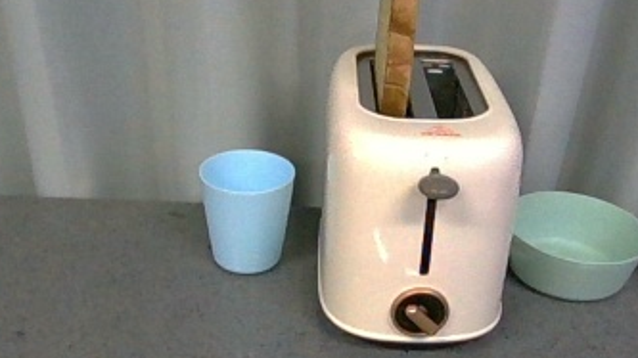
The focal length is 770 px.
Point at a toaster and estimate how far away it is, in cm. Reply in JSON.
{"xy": [426, 182], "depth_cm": 47.2}
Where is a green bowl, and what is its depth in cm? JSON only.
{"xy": [579, 244], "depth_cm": 70.6}
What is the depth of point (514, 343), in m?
0.582
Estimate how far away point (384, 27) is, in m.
0.540
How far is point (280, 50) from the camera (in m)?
0.697
